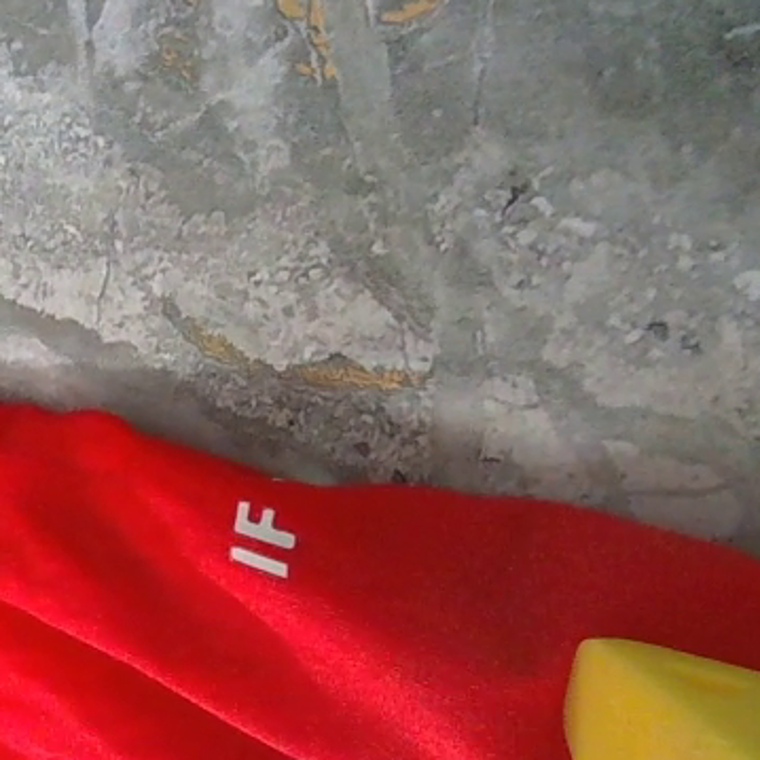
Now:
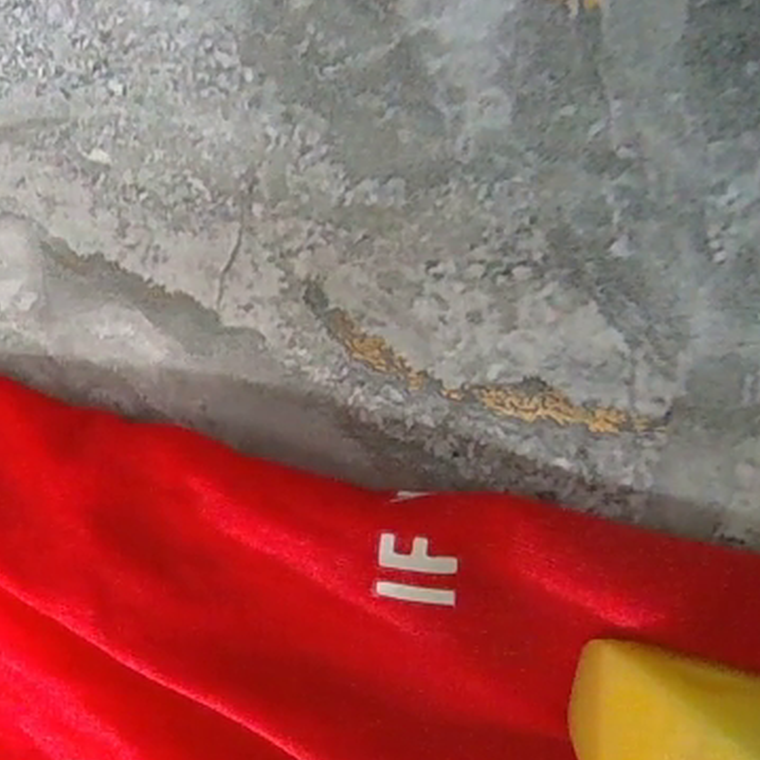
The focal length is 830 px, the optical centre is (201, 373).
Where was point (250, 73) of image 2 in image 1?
[101, 140]
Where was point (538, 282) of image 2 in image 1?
[328, 279]
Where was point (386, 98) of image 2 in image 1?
[202, 152]
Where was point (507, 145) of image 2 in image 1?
[290, 179]
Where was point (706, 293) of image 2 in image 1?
[438, 274]
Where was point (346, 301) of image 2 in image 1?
[194, 310]
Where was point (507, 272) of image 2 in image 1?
[305, 274]
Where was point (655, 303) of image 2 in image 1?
[408, 286]
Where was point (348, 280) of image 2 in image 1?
[193, 293]
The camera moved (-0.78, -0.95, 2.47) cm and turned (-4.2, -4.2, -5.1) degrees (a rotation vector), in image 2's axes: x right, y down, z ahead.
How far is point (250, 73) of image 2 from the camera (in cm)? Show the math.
Same point in image 1: (101, 140)
Lens distortion: small
With the camera's turn undone = (101, 140) rotated by (4.2, 4.2, 5.1) degrees = (185, 69)
Parallax in x = 185 − 250 = -65 px
Pixels from centre = 185 − 201 = -16 px
Depth = (focal length × move right − pixels from centre × move ahead) / parallax = (830 × (-0.78) − (-16) × 2.47) / (-65) = (-647.4 − (-39.52)) / (-65) = -607.88 / (-65) = 9.4 cm
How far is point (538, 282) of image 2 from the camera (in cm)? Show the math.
Same point in image 1: (328, 279)
Lens distortion: small
With the camera's turn undone = (328, 279) rotated by (4.2, 4.2, 5.1) degrees = (404, 230)
Parallax in x = 404 − 538 = -134 px
Pixels from centre = 404 − 201 = 203 px
Depth = (focal length × move right − pixels from centre × move ahead) / parallax = (830 × (-0.78) − 203 × 2.47) / (-134) = (-647.4 − 501.41) / (-134) = -1148.81 / (-134) = 8.6 cm
